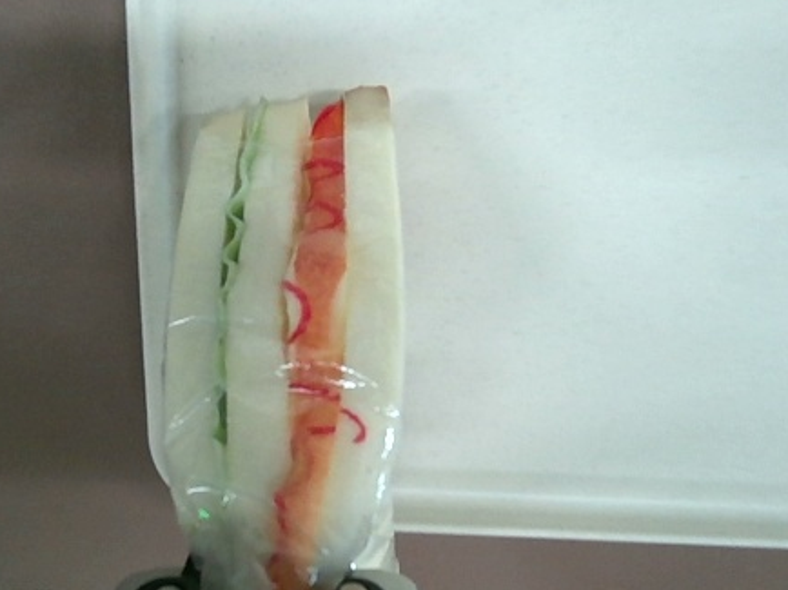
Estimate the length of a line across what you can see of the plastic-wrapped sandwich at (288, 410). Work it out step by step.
True span: about 4.3 cm
Edges: (167, 404), (399, 416)
Apparent span = sqrt((399 - 167)^2 + (416 - 404)^2) = 232 px
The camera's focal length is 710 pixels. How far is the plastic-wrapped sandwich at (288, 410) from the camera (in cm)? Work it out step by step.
Depth = focal length * true span / apparent span = 710 * 4.3 / 232 = 13.2 cm
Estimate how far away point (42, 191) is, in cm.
20.9
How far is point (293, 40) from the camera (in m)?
0.188
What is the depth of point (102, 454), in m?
0.249
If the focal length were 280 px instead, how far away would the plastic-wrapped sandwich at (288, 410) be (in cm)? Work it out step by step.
Depth = focal length * true span / apparent span = 280 * 4.3 / 232 = 5.2 cm
